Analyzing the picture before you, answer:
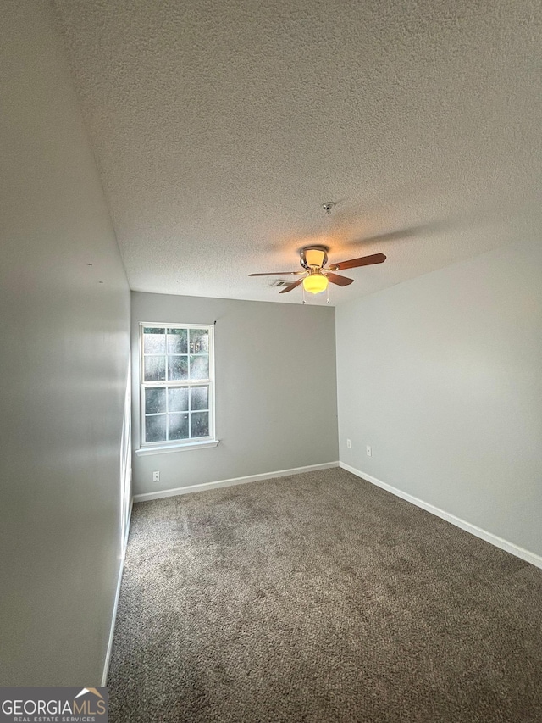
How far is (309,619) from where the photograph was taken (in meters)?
1.87

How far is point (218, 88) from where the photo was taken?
41.3 inches

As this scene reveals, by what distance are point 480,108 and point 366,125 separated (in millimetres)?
415

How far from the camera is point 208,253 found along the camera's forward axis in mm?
2525

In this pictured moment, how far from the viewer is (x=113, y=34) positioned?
87 cm

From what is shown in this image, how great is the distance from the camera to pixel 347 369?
449 centimetres

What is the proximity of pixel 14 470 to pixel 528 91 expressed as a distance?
74.1 inches

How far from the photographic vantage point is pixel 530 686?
145 centimetres

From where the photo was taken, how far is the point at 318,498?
11.7 feet

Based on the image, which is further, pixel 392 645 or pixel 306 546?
pixel 306 546

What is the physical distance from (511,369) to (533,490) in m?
0.94

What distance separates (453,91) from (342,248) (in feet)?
4.48

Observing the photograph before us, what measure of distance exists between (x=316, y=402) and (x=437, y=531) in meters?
2.19

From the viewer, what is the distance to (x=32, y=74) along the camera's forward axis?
2.18 ft

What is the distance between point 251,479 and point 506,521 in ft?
9.08

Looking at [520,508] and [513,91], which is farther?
[520,508]

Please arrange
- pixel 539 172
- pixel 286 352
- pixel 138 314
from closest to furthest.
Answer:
pixel 539 172 < pixel 138 314 < pixel 286 352

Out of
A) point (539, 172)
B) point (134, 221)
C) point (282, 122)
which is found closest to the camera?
point (282, 122)

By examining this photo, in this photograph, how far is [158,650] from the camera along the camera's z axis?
1.67m

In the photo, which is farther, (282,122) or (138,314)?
(138,314)

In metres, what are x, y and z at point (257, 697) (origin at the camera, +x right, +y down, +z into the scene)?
(-0.07, 1.57, 1.42)

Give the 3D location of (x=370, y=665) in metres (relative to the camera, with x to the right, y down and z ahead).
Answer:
(0.51, 1.57, 1.56)

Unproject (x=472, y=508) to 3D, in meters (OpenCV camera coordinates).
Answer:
(1.84, 1.34, 2.77)
